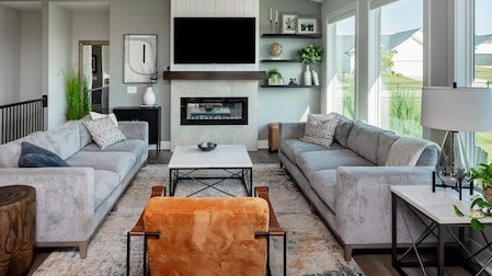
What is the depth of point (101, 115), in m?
4.873
